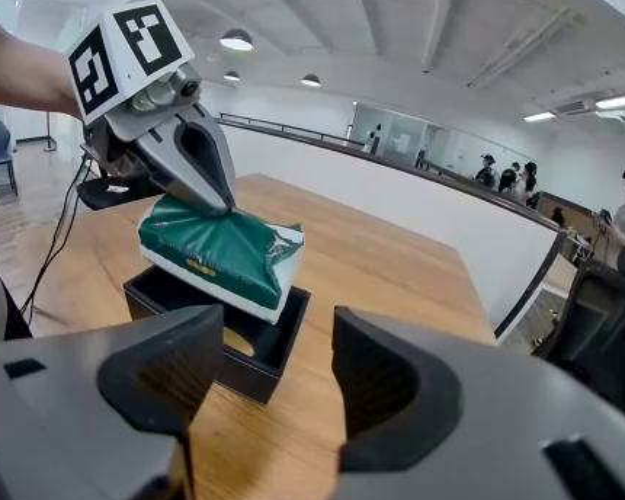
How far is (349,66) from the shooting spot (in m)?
4.582

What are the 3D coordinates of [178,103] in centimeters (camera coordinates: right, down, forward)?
(-11.8, -12.5, 14.2)

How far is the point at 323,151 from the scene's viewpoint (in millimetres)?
958

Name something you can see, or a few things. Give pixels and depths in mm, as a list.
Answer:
- tissue pack (217, 255): 183 mm
- black box (252, 359): 217 mm
- white partition (457, 218): 872 mm

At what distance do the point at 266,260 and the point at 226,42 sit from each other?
12.876 feet

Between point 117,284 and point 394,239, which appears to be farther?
point 394,239

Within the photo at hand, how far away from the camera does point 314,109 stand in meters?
5.349

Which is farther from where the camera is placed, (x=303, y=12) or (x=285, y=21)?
(x=285, y=21)

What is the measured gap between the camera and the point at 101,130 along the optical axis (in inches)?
4.10

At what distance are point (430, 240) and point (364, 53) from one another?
5.912 m

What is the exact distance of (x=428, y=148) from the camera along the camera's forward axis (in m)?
5.193

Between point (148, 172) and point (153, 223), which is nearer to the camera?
point (148, 172)

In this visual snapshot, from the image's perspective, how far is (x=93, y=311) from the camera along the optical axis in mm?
248

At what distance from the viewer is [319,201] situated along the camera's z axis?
965mm

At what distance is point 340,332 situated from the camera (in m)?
0.110

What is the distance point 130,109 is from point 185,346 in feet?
0.552

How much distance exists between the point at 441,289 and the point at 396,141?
19.712ft

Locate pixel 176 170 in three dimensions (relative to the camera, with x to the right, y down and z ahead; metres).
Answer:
(-0.110, -0.061, 0.148)
